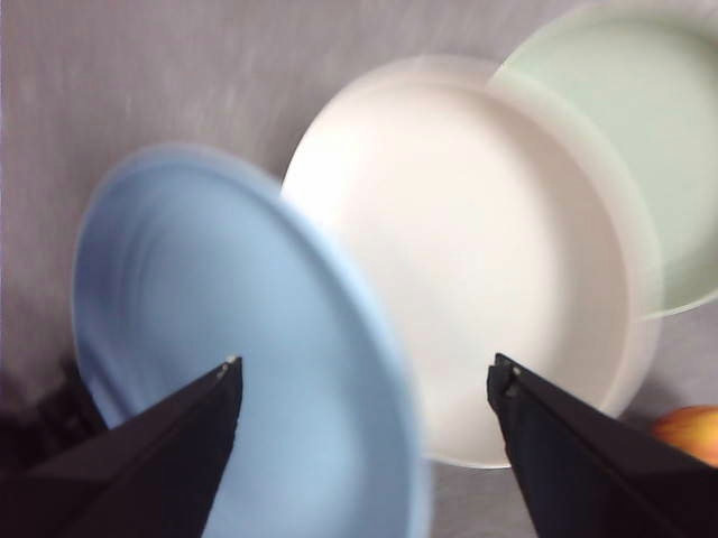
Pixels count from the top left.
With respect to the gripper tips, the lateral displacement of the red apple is 19.7 cm right.
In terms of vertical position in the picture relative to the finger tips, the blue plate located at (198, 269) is further up.
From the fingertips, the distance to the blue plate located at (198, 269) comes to 10.2 cm.
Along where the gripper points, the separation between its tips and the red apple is 14.4 cm.
